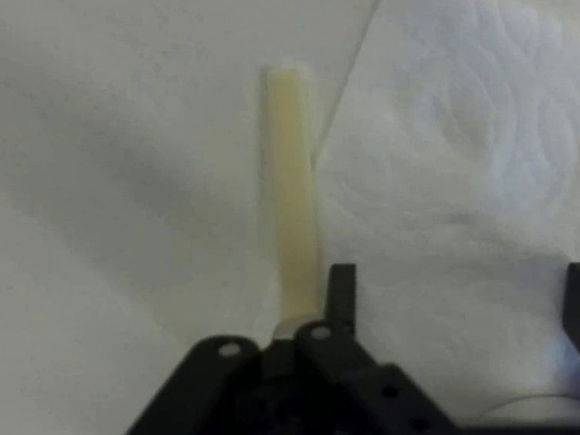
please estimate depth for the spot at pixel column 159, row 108 Its depth is about 16.4 centimeters.
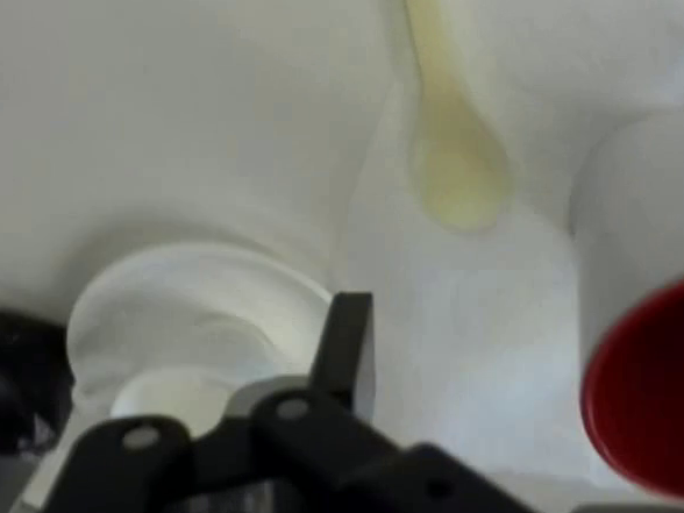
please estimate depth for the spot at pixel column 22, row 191 Its depth is about 34.3 centimeters.
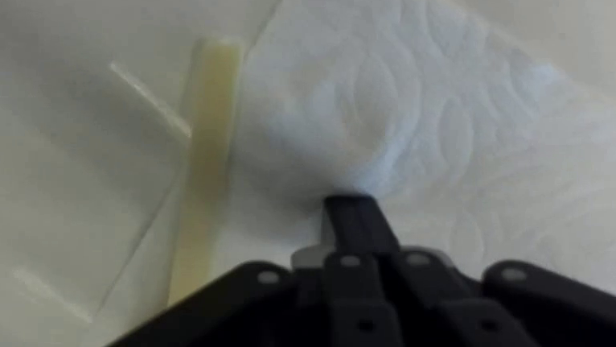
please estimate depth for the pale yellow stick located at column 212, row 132 Its depth is about 15.5 centimeters.
